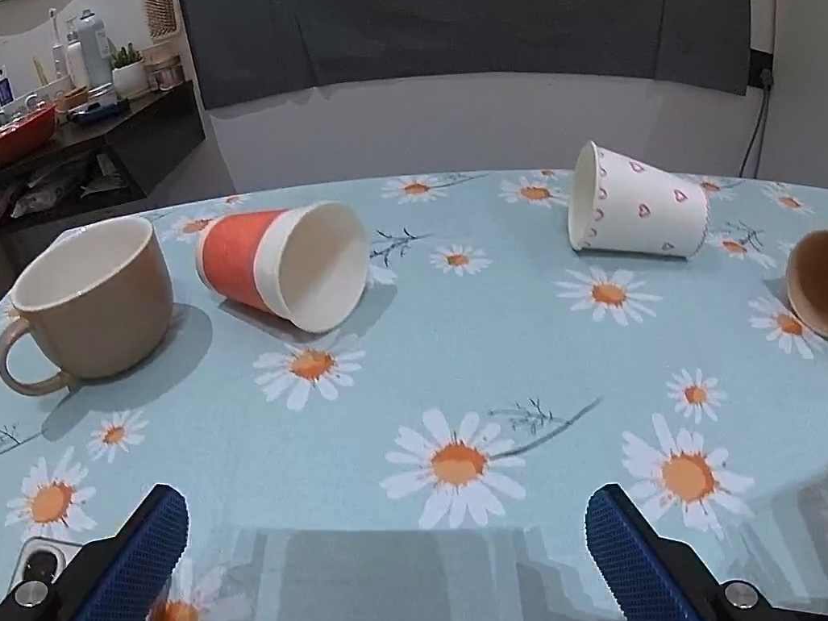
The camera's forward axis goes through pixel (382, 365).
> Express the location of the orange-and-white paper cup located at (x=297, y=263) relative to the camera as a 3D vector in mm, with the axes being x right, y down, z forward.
-46, -47, 261
